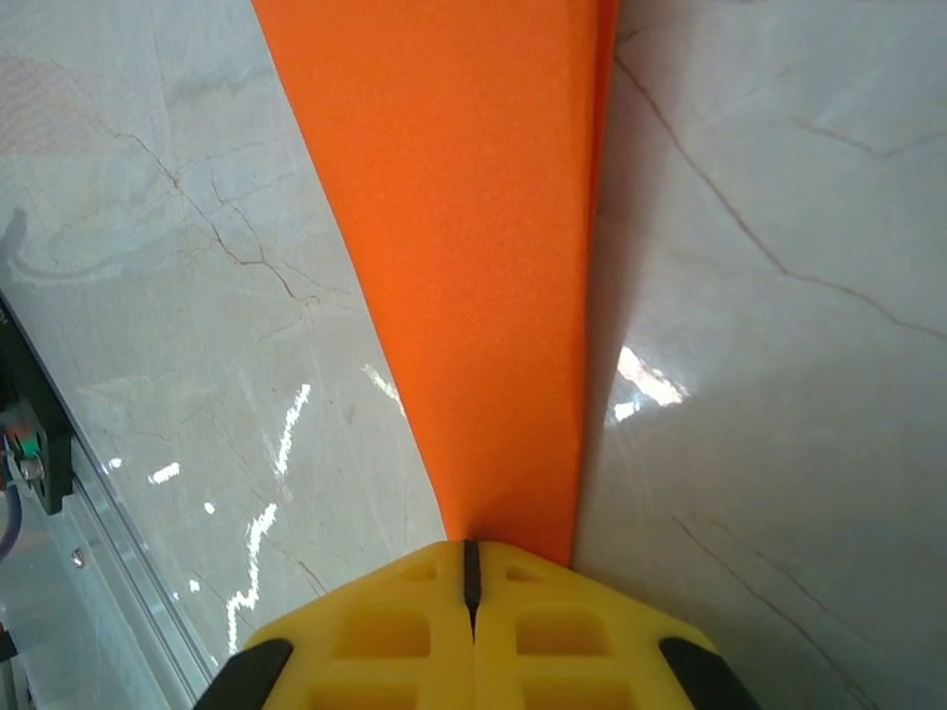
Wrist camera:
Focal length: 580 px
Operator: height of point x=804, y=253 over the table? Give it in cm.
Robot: 0.0 centimeters
